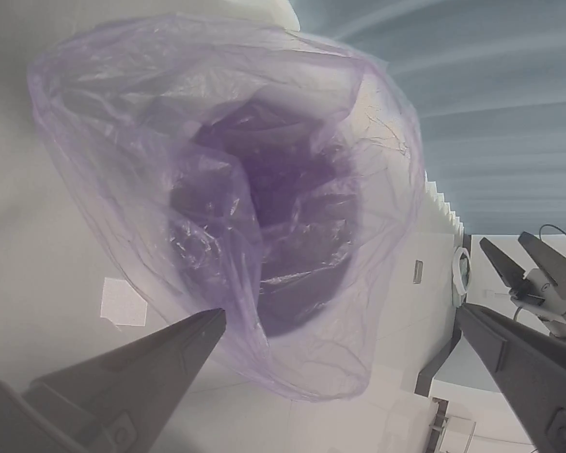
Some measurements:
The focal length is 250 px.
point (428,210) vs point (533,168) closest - Point (533,168)
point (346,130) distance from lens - 24 centimetres
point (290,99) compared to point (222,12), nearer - Point (290,99)
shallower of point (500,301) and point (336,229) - Point (336,229)
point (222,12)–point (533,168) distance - 126 centimetres
